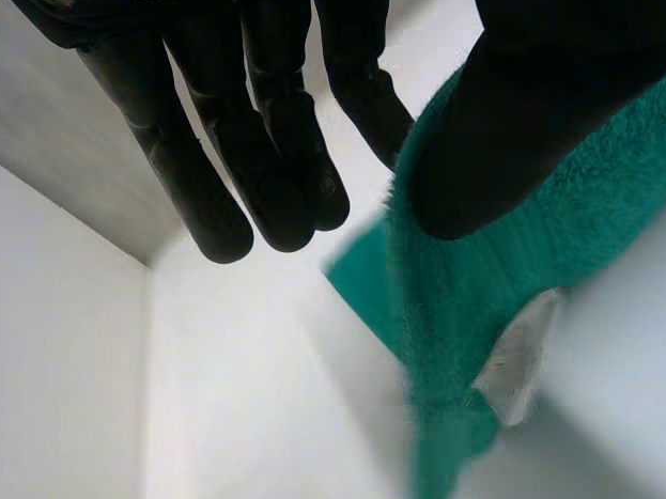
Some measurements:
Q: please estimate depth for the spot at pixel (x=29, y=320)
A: 46.1 cm.
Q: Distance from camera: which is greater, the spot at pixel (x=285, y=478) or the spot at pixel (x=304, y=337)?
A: The spot at pixel (x=304, y=337).
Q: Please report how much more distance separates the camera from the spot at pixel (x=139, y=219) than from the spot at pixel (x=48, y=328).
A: 26.1 cm.
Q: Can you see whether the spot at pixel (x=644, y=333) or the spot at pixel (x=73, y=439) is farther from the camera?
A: The spot at pixel (x=73, y=439).
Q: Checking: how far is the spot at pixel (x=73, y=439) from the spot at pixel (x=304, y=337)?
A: 24.6 cm.
